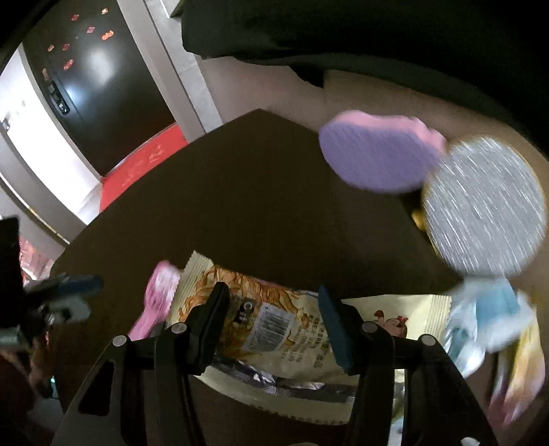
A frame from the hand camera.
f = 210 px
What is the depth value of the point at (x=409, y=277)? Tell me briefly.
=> 13 cm.
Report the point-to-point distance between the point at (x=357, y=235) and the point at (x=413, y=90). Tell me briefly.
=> Approximately 13 cm.
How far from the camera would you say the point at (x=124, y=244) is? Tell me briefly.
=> 21 cm, roughly.
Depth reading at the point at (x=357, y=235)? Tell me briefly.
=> 16 cm from the camera.
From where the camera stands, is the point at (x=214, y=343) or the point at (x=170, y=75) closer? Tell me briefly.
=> Closer: the point at (x=214, y=343)
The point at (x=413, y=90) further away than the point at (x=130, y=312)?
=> no
